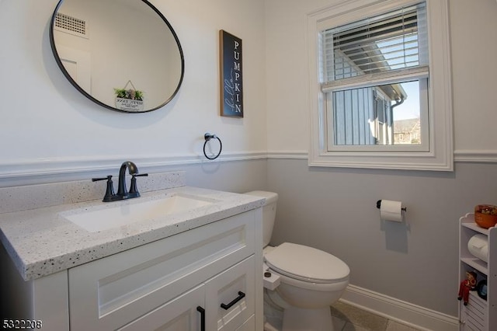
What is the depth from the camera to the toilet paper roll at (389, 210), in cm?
156.5
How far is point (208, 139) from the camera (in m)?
1.602
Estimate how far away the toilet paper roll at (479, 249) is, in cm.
113.3
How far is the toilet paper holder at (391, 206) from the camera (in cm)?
166.6
